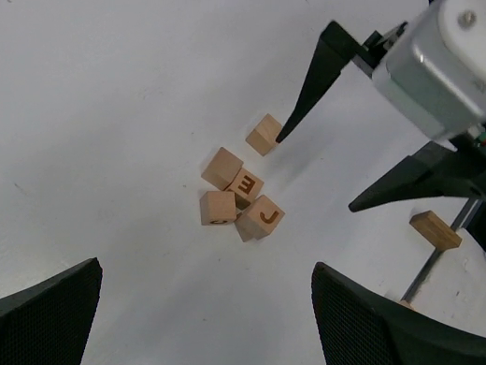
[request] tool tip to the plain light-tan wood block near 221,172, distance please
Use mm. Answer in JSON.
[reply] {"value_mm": 244}
